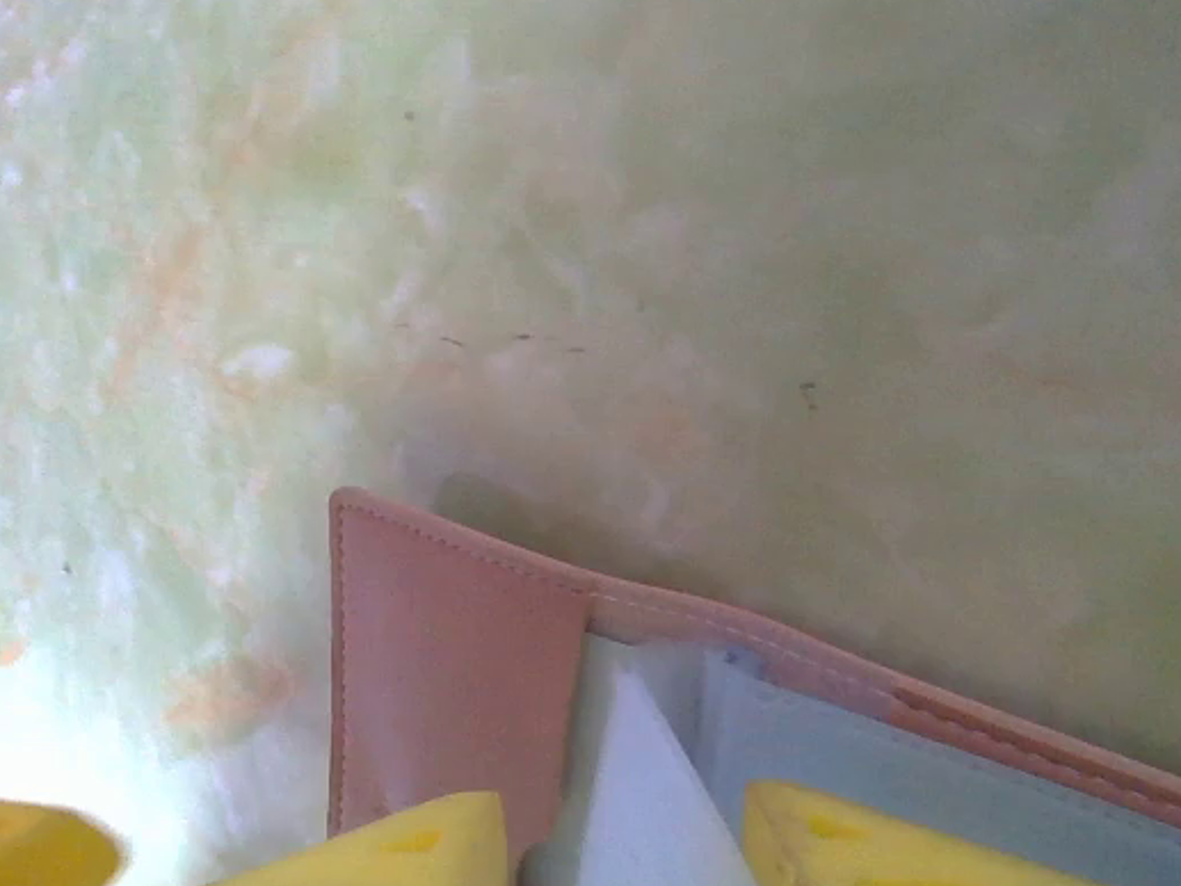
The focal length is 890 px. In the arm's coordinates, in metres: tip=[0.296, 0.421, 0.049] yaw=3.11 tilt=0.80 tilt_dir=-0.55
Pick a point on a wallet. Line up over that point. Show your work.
Wallet: pixel (622, 706)
Going straight down, the gripper lands at: (763, 750)
Gap right in the image: about -0.021 m
Gap up in the image: about 0.002 m
Image right, in the arm's axes = (cos(yaw), sin(yaw)) = (cos(3.11), sin(3.11)) = (-1.000, 0.032)
Image up, in the arm's axes = (-sin(yaw), cos(yaw)) = (-0.032, -1.000)
Move = gap right * image right + gap up * image up = -0.021 * (-1.000, 0.032) + 0.002 * (-0.032, -1.000) = (0.021, -0.003) m
New position = tip + move = (0.296, 0.421) + (0.021, -0.003) = (0.317, 0.418) m
Length of the move = sqrt(0.021^2 + (-0.003)^2) = 0.021 m
Already lined up (within 0.02 m)? 0.021 >= 0.02, so no
